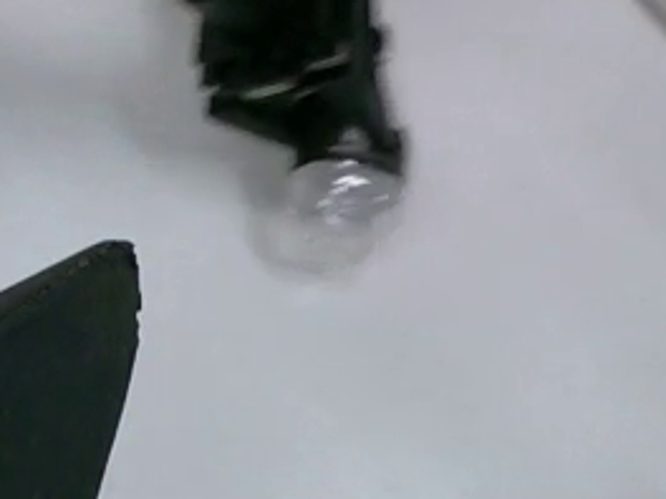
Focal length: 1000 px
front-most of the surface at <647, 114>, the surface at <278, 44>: The surface at <278, 44>
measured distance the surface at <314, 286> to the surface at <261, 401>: 70 millimetres
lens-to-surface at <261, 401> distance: 518 millimetres
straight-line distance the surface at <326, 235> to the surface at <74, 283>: 426 millimetres
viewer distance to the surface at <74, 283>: 132 millimetres
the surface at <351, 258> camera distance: 561 millimetres
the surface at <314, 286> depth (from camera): 551 millimetres
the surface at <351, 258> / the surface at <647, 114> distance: 231 millimetres
